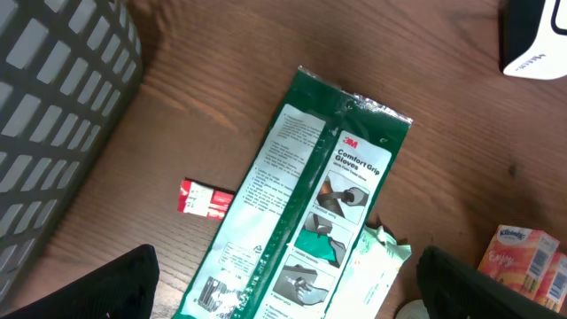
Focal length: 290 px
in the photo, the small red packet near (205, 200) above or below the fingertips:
above
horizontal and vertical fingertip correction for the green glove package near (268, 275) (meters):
0.016 left / 0.154 down
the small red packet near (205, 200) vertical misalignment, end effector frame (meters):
0.100 down
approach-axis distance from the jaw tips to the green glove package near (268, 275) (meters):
0.134
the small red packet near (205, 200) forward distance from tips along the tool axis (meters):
0.183
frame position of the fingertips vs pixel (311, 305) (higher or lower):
higher
